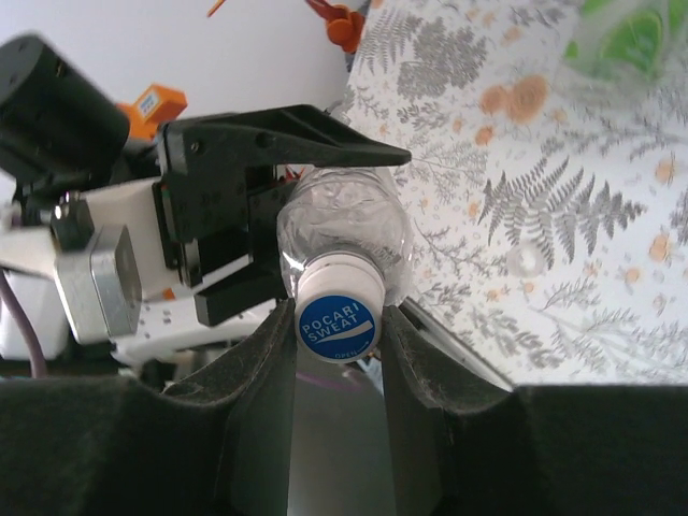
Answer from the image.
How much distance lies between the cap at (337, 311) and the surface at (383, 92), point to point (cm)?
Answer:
55.8
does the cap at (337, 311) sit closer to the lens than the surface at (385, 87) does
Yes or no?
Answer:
Yes
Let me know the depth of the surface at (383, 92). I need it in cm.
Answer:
62.5
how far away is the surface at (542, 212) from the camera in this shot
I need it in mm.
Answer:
395
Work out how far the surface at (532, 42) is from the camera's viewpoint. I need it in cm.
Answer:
42.0
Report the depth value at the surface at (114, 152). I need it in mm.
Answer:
250
